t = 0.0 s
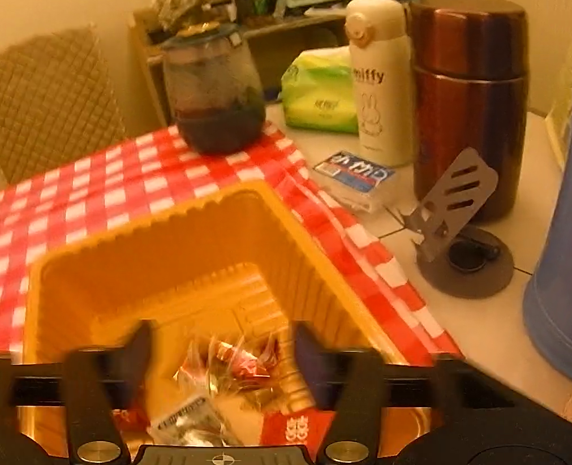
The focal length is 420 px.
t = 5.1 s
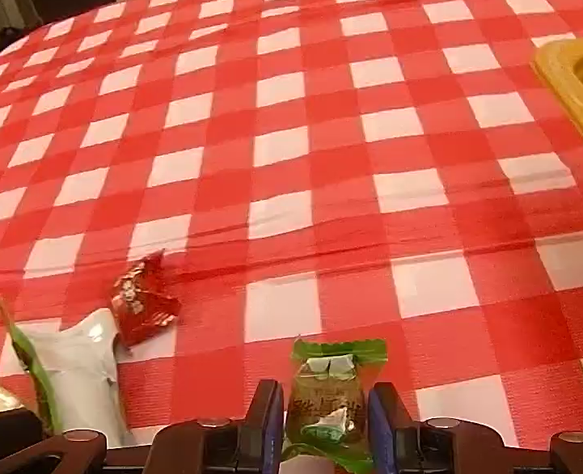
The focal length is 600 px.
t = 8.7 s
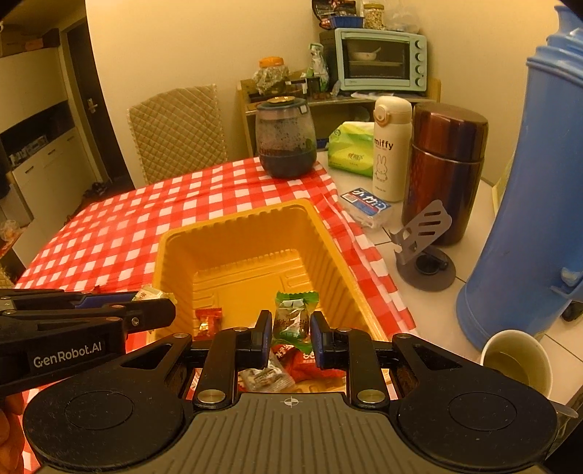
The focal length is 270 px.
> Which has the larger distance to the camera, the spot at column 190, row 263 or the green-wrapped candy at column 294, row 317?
The spot at column 190, row 263.
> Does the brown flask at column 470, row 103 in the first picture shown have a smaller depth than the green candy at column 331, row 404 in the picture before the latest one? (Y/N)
N.
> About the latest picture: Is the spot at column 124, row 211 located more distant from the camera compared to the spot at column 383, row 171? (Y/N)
Y.
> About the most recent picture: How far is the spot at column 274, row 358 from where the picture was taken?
0.250m.
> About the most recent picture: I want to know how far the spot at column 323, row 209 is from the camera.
0.451m.
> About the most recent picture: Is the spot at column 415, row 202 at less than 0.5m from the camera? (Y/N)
Y.
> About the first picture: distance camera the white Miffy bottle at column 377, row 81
0.413m.
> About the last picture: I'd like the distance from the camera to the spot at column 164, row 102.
0.983m.
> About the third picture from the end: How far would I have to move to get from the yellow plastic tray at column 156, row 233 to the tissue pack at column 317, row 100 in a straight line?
0.316m.
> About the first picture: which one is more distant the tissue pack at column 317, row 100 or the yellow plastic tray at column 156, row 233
The tissue pack.
